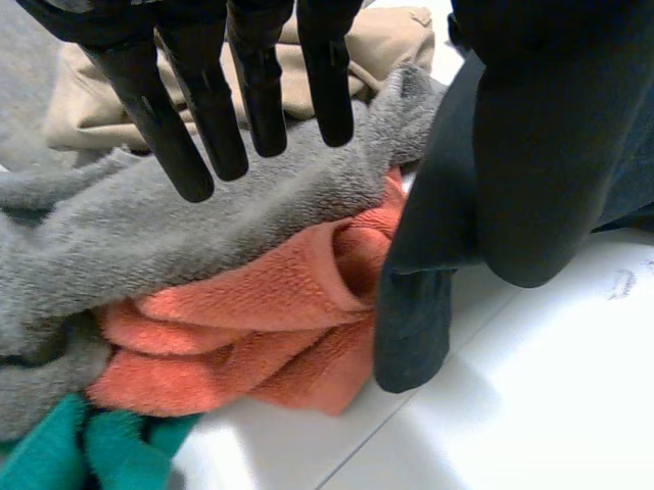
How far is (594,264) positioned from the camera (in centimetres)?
21.7

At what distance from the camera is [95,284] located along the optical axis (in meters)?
0.182

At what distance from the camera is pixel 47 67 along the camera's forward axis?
19.26 inches

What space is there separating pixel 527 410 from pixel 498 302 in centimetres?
5.7

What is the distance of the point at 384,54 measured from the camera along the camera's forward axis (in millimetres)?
310

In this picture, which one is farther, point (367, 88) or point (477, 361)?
point (367, 88)

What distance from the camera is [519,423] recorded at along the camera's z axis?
17.9 centimetres

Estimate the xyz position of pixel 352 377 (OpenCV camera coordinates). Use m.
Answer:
(0.012, 0.062, 0.192)

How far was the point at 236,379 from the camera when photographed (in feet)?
0.652

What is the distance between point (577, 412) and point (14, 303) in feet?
0.825

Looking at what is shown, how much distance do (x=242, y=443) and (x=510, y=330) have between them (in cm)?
14.8

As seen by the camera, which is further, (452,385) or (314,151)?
(314,151)

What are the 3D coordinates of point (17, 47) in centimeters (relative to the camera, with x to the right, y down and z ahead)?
(-36.4, -23.7, 46.8)

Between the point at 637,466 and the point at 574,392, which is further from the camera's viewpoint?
the point at 574,392

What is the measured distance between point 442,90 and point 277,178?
155 millimetres

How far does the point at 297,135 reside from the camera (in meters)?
0.253

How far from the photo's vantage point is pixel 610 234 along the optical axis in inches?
8.90
